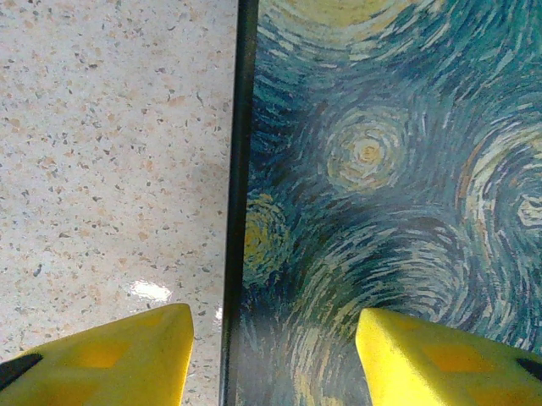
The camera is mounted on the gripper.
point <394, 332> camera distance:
3.0in.
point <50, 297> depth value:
6.7in.
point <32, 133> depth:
6.0in.
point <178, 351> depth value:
3.3in.
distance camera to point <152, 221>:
6.5in.
